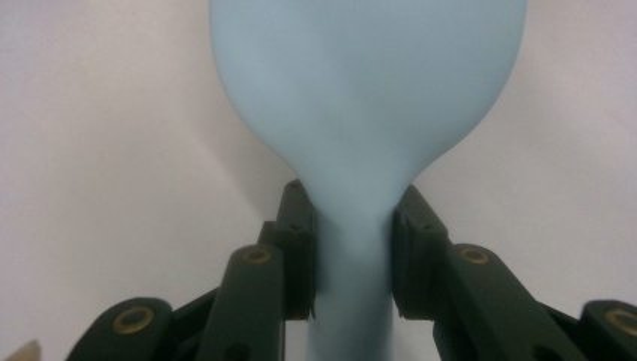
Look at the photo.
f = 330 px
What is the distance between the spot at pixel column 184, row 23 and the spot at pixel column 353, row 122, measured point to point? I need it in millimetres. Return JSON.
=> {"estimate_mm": 126}
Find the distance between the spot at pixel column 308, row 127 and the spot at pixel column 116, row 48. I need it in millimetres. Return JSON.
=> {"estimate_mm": 133}
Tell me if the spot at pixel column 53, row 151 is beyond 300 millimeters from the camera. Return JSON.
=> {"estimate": false}
